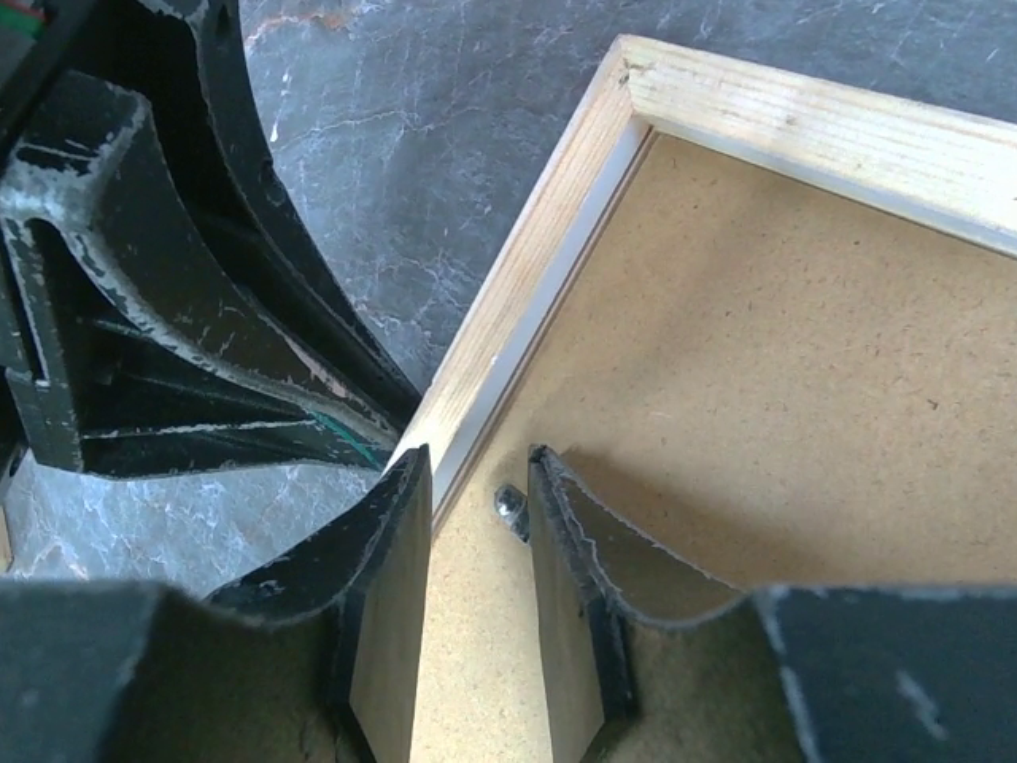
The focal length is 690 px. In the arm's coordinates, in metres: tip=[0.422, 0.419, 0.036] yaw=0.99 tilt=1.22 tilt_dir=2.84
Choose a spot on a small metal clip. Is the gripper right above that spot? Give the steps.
Small metal clip: pixel (509, 506)
Going straight down, the gripper lands at: (515, 467)
Offset right in the picture ≈ -0.002 m
Offset up in the picture ≈ -0.010 m
Picture right, in the arm's axes = (cos(yaw), sin(yaw)) = (cos(0.99), sin(0.99)) = (0.549, 0.836)
Picture up, in the arm's axes = (-sin(yaw), cos(yaw)) = (-0.836, 0.549)
Move = offset right × picture right + offset up × picture up = -0.002 × (0.549, 0.836) + (-0.010) × (-0.836, 0.549) = (0.007, -0.007) m
Target = tip + move = (0.422, 0.419) + (0.007, -0.007) = (0.429, 0.412) m
Length of the move = √(0.007² + (-0.007)²) = 0.010 m
Lined up (within 0.02 m)? 0.010 < 0.02, so yes
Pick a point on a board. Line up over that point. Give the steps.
Board: pixel (801, 366)
Going straight down, the gripper lands at: (515, 467)
Offset right in the picture ≈ 0.065 m
Offset up in the picture ≈ 0.013 m
Picture right, in the arm's axes = (cos(yaw), sin(yaw)) = (cos(0.99), sin(0.99)) = (0.549, 0.836)
Picture up, in the arm's axes = (-sin(yaw), cos(yaw)) = (-0.836, 0.549)
Move = offset right × picture right + offset up × picture up = 0.065 × (0.549, 0.836) + 0.013 × (-0.836, 0.549) = (0.025, 0.061) m
Target = tip + move = (0.422, 0.419) + (0.025, 0.061) = (0.447, 0.480) m
Length of the move = √(0.025² + 0.061²) = 0.066 m
Lined up before the move (within 0.02 m)? 0.066 ≥ 0.02, so no
